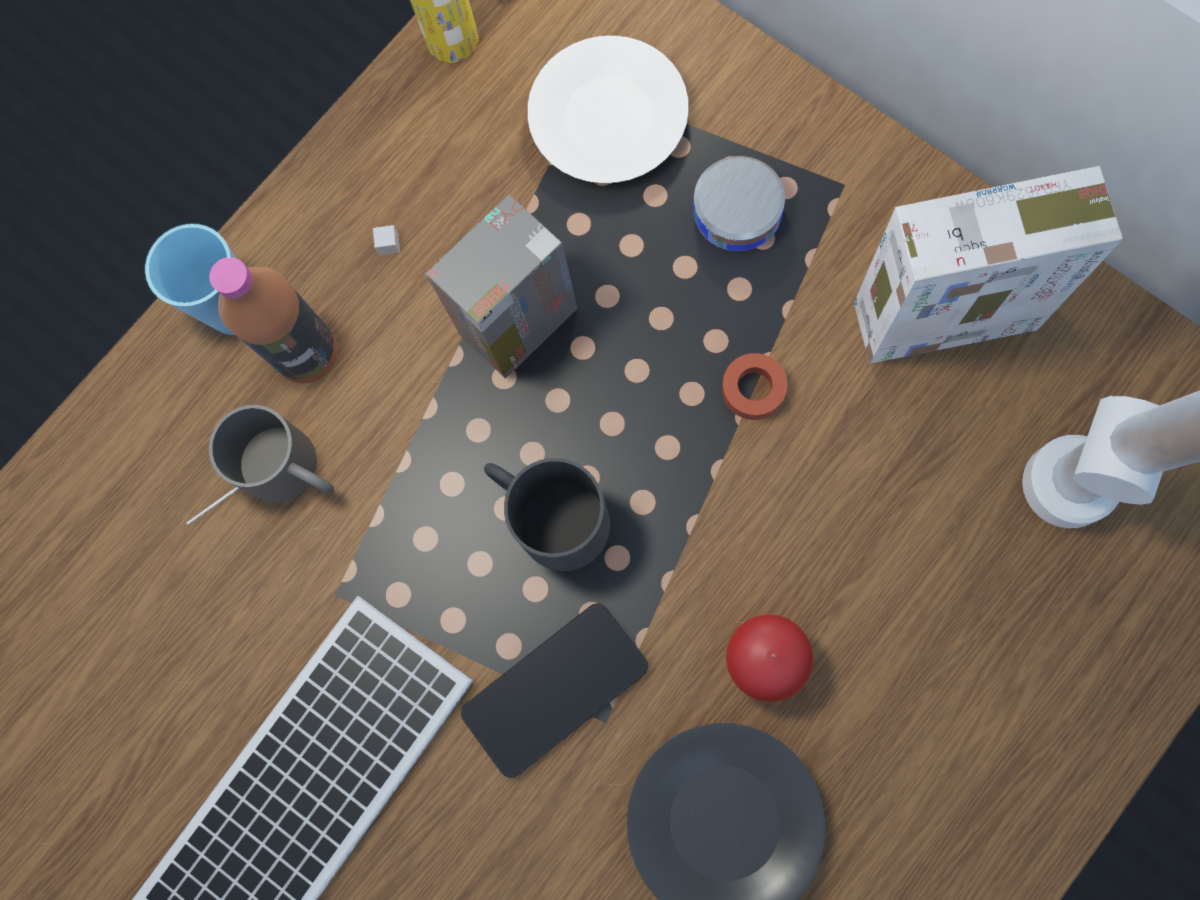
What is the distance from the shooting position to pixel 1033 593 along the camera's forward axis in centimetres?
104.3

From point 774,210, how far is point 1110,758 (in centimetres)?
56.6

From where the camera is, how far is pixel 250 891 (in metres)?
1.011

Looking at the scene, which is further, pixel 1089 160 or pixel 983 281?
pixel 1089 160

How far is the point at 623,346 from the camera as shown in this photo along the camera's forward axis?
1116 millimetres

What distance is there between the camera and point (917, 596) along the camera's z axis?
104.8 cm

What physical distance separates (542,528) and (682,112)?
1.395ft

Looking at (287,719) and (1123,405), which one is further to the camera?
(287,719)

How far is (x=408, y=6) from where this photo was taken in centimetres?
221.9

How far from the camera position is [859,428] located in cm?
108.5

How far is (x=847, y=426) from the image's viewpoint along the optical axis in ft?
3.563

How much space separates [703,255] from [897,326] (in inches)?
8.63

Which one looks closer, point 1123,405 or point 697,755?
point 1123,405

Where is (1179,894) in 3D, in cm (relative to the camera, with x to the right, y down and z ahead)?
(88.4, 67.8, 180.0)

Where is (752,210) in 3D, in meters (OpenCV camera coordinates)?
(0.142, -0.223, 1.101)

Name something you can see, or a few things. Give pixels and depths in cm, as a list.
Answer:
- box [983,263]: 88.7 cm

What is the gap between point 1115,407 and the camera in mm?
911

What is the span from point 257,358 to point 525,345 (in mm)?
266
